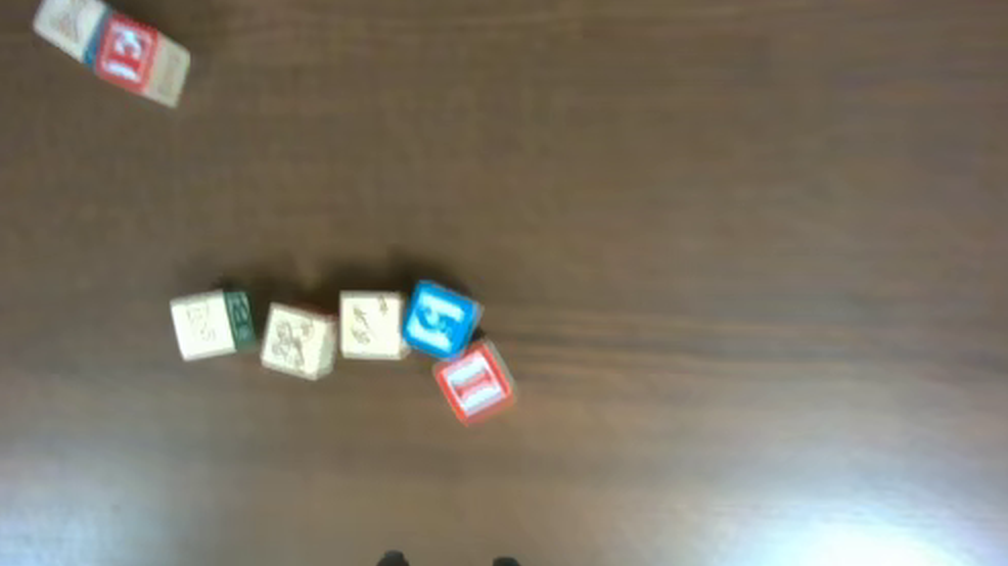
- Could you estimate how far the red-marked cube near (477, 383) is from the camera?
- Roughly 12.7 inches.
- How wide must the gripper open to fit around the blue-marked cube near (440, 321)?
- Roughly 1.3 inches.
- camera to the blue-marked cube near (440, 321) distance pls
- Roughly 12.7 inches.
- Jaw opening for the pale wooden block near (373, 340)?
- Roughly 1.2 inches.
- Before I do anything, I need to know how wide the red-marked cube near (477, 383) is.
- Roughly 1.2 inches.
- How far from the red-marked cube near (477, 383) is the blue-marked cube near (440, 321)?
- Roughly 1.4 inches.
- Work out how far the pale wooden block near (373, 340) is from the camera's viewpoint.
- Roughly 12.9 inches.
